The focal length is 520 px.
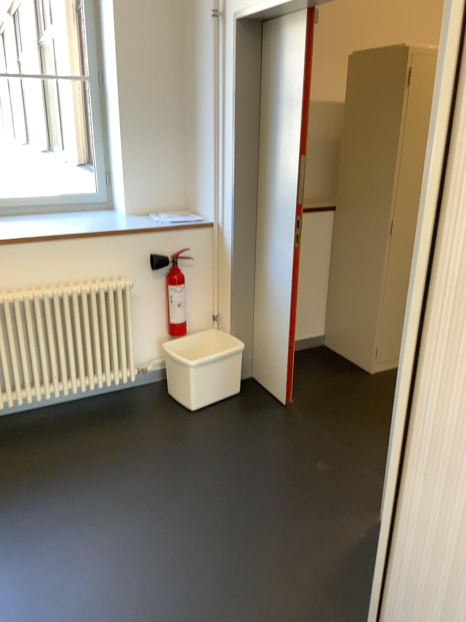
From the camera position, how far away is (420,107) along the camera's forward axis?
107 inches

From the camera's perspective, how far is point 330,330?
3.62 meters

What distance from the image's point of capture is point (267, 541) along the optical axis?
199 cm

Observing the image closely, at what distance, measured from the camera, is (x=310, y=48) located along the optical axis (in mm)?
3309

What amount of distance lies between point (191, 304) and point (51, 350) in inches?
34.7

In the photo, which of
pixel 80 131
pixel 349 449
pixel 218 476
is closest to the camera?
pixel 218 476

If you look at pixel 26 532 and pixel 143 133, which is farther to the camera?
pixel 143 133

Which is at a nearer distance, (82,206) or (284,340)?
(284,340)

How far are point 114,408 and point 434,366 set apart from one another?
2.13 metres

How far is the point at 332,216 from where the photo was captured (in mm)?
3465

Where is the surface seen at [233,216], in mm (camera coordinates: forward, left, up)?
(2883, -5, 489)

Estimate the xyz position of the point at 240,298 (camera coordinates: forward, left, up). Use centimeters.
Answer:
(302, -5, 3)

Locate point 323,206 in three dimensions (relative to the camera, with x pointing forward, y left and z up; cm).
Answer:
(362, -64, 68)

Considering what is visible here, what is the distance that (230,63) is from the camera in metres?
2.63

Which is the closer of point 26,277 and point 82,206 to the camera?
point 26,277

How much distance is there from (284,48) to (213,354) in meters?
1.60

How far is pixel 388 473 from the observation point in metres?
1.36

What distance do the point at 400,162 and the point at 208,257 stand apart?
1215mm

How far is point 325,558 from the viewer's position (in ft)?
6.28

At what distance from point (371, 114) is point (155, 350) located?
1855 millimetres

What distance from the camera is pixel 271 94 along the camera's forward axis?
2594 millimetres

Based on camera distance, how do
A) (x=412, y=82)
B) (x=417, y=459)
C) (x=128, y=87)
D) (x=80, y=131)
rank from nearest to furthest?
(x=417, y=459)
(x=412, y=82)
(x=128, y=87)
(x=80, y=131)

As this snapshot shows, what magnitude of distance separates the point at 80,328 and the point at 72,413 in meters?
0.49
